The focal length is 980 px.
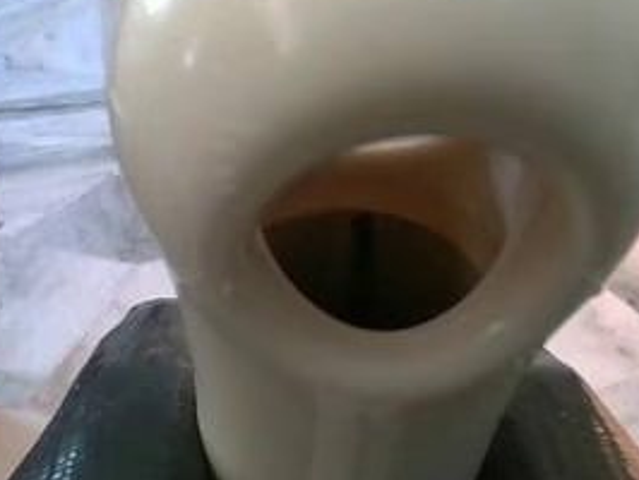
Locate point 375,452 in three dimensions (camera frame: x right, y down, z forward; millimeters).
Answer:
(3, 13, 62)

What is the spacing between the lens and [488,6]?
0.06m

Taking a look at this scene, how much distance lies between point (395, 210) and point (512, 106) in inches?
0.42

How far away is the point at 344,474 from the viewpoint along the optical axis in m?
0.06

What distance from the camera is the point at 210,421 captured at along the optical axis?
0.07 m

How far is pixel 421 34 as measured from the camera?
0.06 meters

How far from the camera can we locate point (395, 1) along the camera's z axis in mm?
64

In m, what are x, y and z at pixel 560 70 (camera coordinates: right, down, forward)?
(0.016, -0.011, 0.066)

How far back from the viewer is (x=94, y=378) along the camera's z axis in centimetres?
8.1

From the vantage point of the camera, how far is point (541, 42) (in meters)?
0.07

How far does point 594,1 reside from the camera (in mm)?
66

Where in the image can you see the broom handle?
(392, 176)
